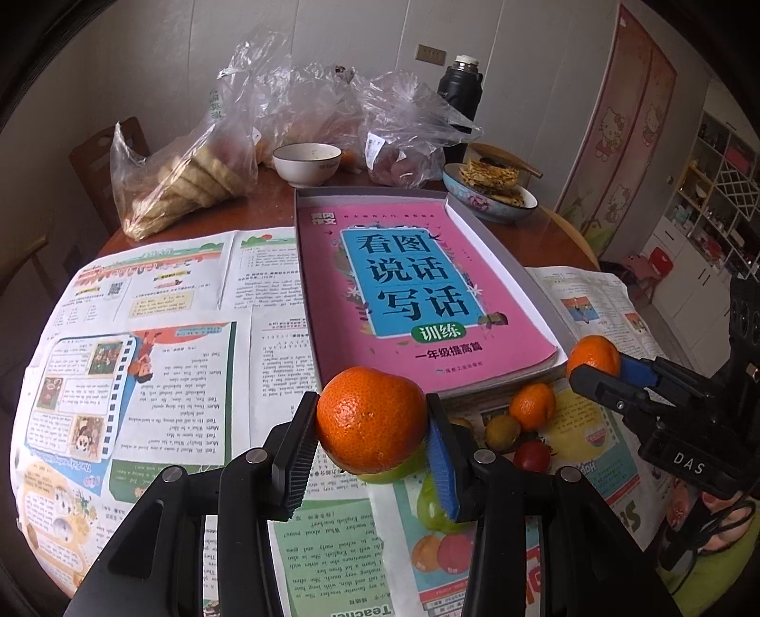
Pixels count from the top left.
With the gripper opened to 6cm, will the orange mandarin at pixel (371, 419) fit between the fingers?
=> Yes.
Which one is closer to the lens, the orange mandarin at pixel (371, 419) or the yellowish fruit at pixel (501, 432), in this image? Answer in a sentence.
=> Comparing how far the orange mandarin at pixel (371, 419) and the yellowish fruit at pixel (501, 432) are from the camera, the nearer is the orange mandarin.
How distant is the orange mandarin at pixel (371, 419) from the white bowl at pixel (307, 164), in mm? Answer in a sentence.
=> From the white bowl at pixel (307, 164) to the orange mandarin at pixel (371, 419) it is 405mm.
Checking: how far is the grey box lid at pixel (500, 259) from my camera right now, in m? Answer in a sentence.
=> The distance between the lens and the grey box lid at pixel (500, 259) is 0.317m.
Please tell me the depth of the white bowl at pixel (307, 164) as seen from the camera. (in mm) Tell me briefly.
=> The white bowl at pixel (307, 164) sits 381mm from the camera.
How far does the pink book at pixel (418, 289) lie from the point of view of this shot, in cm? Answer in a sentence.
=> Seen from the camera, the pink book at pixel (418, 289) lies at a depth of 28.1cm.
